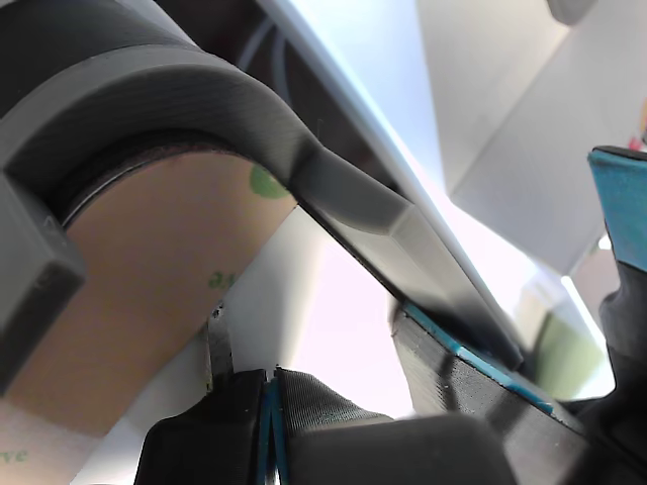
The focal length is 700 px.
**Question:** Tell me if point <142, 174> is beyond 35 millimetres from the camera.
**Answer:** Yes.

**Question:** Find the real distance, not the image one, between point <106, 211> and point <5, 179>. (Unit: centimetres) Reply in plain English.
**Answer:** In the real scene, point <106, 211> and point <5, 179> are separated by 1.5 centimetres, point to point.

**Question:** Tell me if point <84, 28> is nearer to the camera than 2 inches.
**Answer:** No.

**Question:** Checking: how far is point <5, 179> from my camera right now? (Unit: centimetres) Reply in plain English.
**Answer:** Measured from the camera, point <5, 179> is 7.7 centimetres away.

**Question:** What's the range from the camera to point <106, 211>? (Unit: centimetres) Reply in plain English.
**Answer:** In camera coordinates, point <106, 211> has a depth of 8.6 centimetres.

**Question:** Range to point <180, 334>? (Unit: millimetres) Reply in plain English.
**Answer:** From where the picture was taken, point <180, 334> is about 108 millimetres away.

